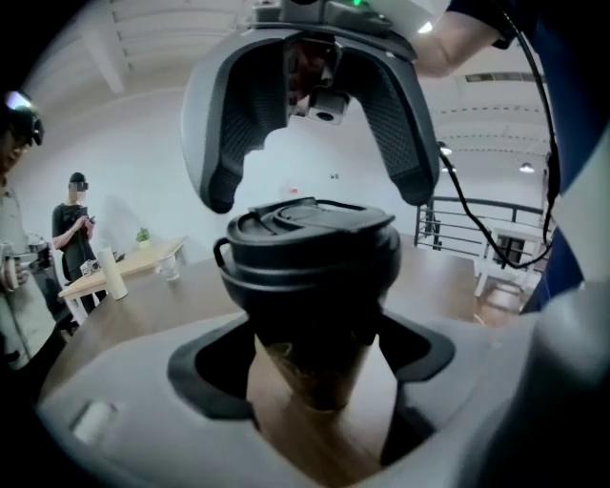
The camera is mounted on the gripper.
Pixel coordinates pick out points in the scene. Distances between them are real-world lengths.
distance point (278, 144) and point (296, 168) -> roughly 1.4 ft
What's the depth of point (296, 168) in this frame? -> roughly 6.3 ft
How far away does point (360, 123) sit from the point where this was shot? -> roughly 7.9 ft
